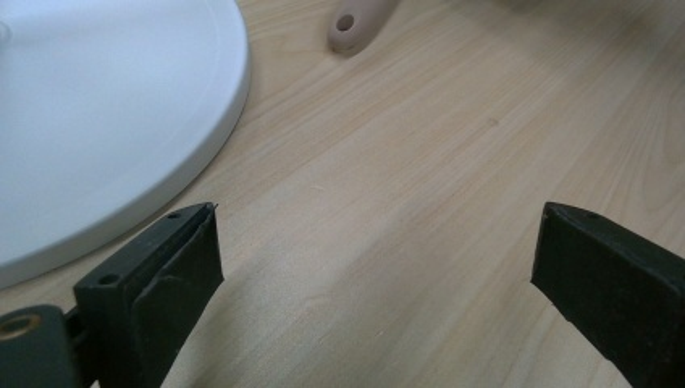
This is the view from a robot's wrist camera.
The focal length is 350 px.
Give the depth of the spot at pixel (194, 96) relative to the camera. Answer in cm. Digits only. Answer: 13.8
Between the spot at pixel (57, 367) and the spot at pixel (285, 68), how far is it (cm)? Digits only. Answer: 14.9
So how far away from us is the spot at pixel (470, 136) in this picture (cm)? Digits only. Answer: 16.7
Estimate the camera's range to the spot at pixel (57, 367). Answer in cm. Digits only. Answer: 4.6
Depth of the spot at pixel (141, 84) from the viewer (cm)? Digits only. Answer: 13.7
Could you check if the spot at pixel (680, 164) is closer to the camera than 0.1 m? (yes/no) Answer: no
